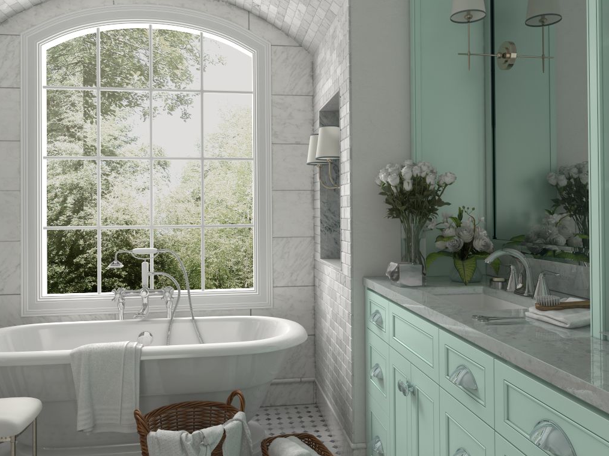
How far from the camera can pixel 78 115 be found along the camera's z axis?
8.72 metres

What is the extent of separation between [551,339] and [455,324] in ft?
1.10

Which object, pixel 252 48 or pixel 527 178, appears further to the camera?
pixel 252 48

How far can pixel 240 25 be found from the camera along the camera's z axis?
4.05 m

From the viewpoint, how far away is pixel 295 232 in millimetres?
4167

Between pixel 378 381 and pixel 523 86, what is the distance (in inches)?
66.1

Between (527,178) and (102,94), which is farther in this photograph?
(102,94)

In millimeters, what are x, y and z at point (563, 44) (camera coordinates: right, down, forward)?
(1152, -817, 2335)

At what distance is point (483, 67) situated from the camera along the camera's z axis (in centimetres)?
302

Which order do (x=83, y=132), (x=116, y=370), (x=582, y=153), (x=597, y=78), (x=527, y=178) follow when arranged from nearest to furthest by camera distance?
(x=597, y=78) < (x=582, y=153) < (x=527, y=178) < (x=116, y=370) < (x=83, y=132)

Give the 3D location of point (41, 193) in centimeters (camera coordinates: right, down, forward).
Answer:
(-193, -25, 388)

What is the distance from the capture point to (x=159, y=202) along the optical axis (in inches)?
352

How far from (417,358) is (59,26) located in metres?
3.46

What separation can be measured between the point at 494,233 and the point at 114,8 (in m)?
3.13

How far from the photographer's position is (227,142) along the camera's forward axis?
9.09 meters

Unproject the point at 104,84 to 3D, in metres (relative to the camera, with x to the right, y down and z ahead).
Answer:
(-3.33, -2.39, 8.76)

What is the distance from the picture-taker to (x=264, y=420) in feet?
12.8

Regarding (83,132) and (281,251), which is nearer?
(281,251)

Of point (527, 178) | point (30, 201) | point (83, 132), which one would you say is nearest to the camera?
point (527, 178)

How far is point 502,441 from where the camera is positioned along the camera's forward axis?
60.4 inches

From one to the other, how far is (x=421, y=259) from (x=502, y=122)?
2.88ft

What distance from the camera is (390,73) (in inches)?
118

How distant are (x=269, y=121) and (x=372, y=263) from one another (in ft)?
5.36
